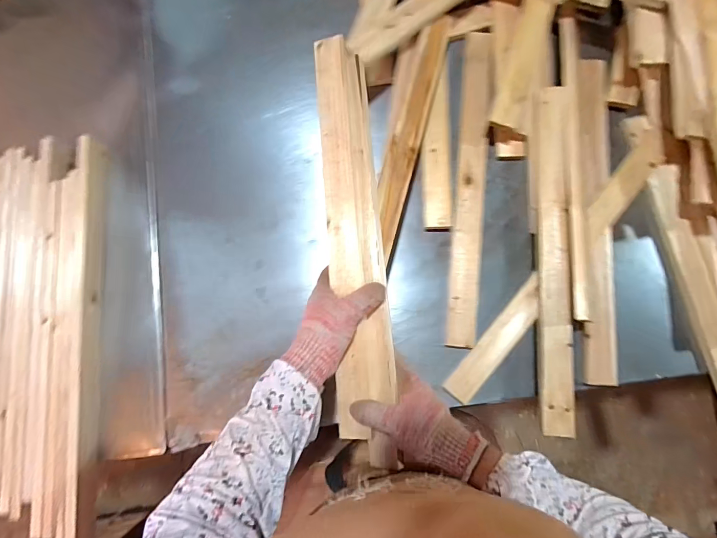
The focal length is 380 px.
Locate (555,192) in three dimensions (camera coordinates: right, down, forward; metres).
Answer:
(0.281, -0.109, 0.543)

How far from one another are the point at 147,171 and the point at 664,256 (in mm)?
794

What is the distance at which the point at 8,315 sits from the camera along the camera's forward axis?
0.542 meters

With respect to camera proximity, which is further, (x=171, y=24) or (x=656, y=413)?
(x=656, y=413)

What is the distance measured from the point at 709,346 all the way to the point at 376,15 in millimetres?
682

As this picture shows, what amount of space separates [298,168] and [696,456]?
1463 mm

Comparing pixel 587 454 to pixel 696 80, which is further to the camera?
pixel 587 454

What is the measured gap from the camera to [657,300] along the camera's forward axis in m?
0.552

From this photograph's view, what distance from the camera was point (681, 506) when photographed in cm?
111.8

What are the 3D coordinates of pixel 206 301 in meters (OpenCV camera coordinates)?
(-0.228, 0.050, 0.572)

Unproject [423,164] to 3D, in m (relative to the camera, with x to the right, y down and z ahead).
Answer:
(0.100, -0.160, 0.582)

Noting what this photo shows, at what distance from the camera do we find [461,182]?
57.6 centimetres

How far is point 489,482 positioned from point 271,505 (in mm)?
212

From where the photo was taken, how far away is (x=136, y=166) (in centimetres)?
59.5

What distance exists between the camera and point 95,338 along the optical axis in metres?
0.565

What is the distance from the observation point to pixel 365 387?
435 millimetres

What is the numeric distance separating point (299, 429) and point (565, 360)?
35.9cm

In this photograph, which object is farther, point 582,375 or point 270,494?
point 582,375

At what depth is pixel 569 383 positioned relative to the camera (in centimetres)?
50.5

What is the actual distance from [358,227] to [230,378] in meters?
0.299

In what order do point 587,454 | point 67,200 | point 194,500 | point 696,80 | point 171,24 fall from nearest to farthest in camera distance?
point 194,500
point 696,80
point 67,200
point 171,24
point 587,454

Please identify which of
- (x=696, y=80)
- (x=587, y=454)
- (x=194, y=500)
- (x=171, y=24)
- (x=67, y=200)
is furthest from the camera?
(x=587, y=454)

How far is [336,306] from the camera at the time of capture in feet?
1.408
